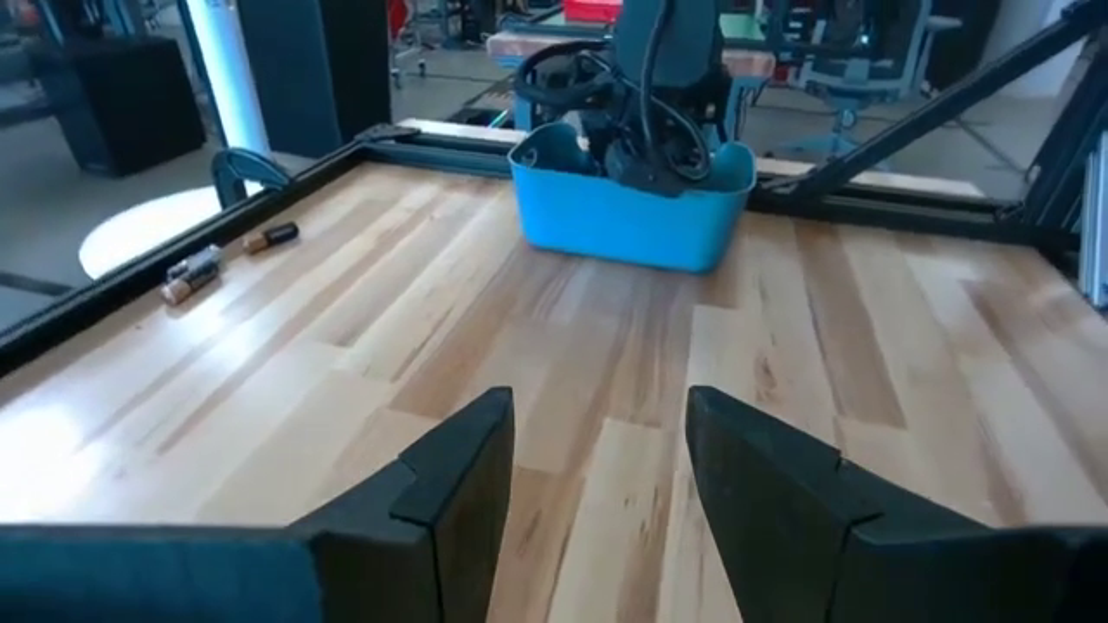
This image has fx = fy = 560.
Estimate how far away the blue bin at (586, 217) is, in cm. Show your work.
Real span ~ 18.3 cm
Edges: (514, 184), (742, 210)
Apparent span = sqrt((742 - 514)**2 + (210 - 184)**2) = 229 px
Depth = focal length * real span / apparent span = 560 * 18.3 / 229 = 44.8 cm
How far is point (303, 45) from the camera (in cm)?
276.2
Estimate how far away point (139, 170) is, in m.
2.985
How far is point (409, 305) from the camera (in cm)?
42.6
